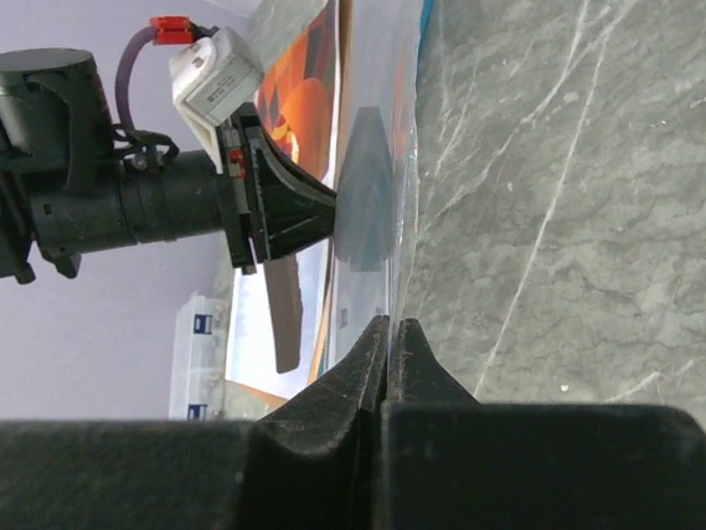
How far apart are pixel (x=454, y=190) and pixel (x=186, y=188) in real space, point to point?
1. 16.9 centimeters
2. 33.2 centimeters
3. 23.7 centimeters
1
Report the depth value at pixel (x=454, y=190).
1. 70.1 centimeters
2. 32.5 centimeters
2
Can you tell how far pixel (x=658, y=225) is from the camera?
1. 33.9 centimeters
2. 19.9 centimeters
2
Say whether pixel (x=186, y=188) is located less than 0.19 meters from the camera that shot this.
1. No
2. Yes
1
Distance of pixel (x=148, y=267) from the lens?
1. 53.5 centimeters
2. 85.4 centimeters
2
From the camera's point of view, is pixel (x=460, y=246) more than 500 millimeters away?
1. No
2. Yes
1
